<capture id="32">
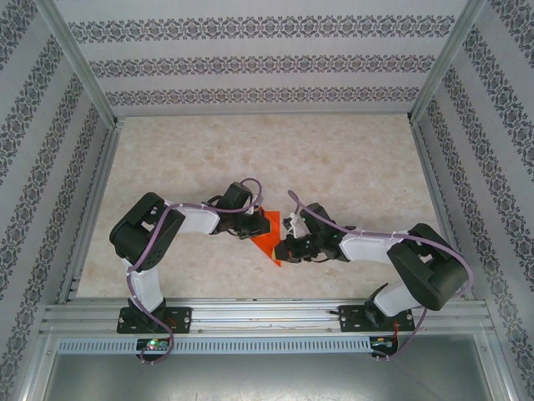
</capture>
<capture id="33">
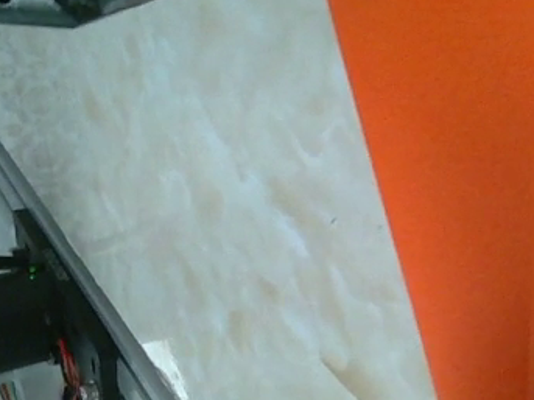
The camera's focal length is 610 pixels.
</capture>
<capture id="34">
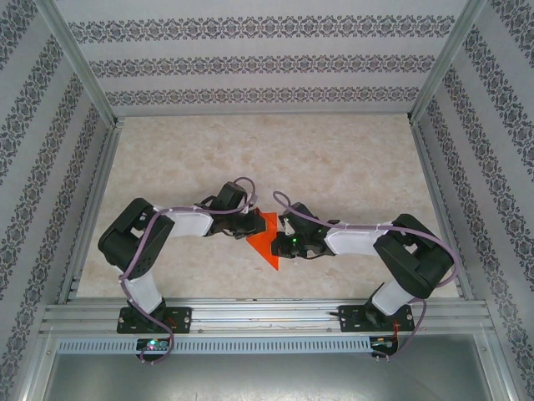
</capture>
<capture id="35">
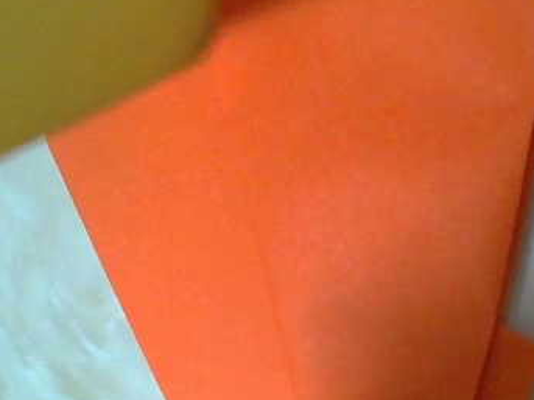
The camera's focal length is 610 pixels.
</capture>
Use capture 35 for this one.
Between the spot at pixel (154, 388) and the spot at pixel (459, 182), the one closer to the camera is the spot at pixel (459, 182).
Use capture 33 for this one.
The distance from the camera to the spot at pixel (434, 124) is 110 mm.
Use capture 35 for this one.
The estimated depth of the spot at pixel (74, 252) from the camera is 134 mm.
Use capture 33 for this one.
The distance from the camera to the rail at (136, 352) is 304 mm.
